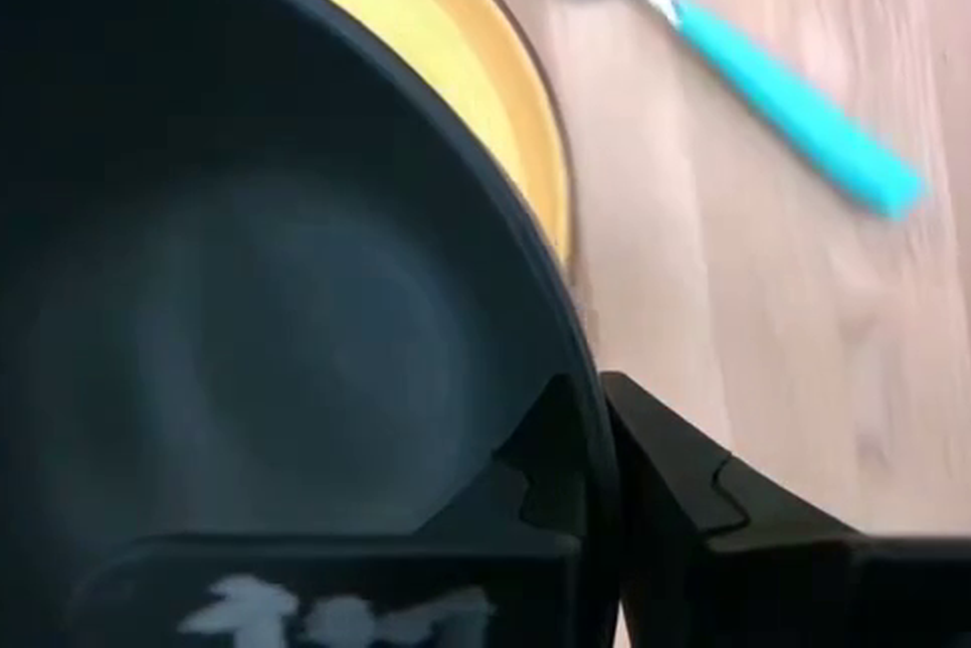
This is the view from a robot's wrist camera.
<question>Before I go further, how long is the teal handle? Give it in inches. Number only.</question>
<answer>5</answer>
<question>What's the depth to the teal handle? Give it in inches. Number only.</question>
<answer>10</answer>
